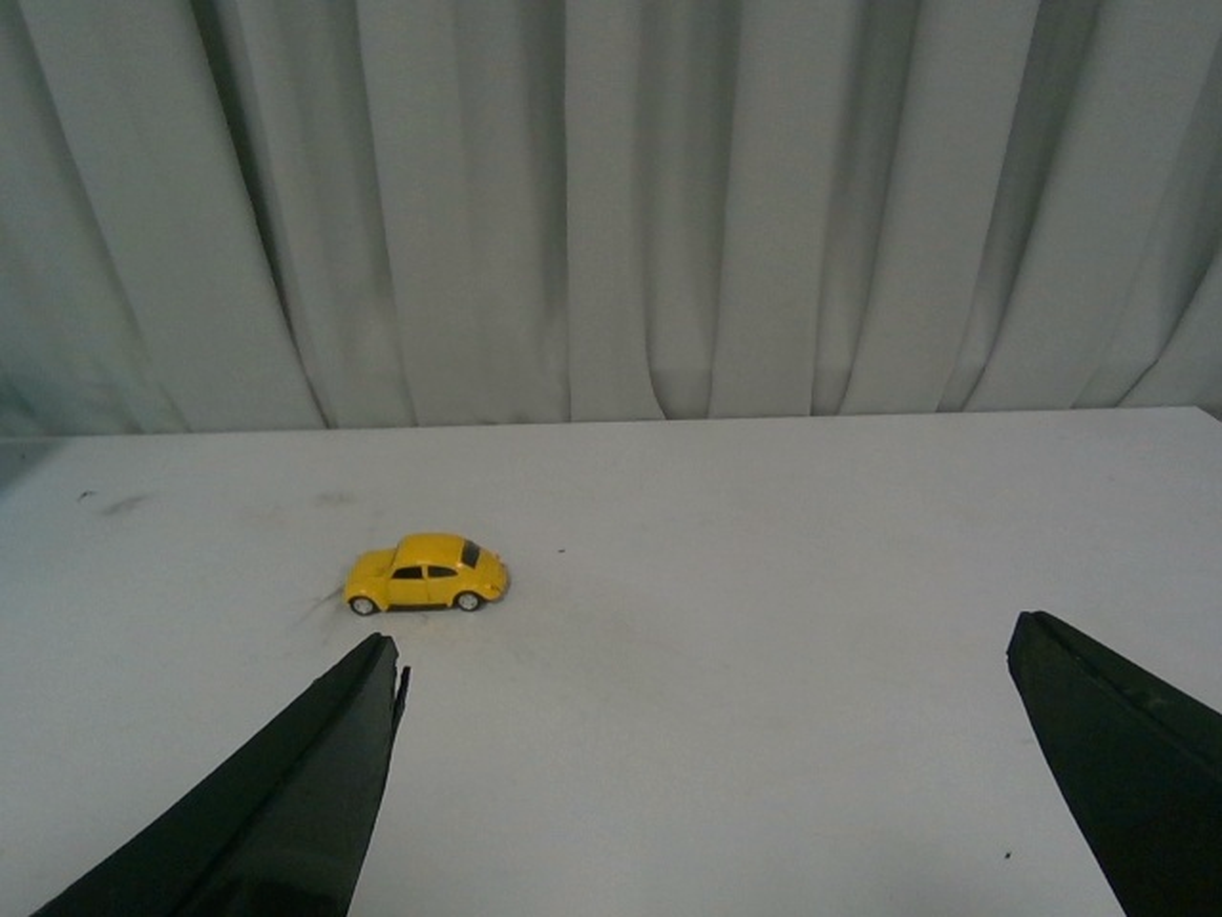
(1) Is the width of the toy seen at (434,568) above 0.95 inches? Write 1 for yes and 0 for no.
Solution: 1
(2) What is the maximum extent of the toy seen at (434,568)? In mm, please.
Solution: 99 millimetres.
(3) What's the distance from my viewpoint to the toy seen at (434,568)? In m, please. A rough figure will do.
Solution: 0.46 metres.
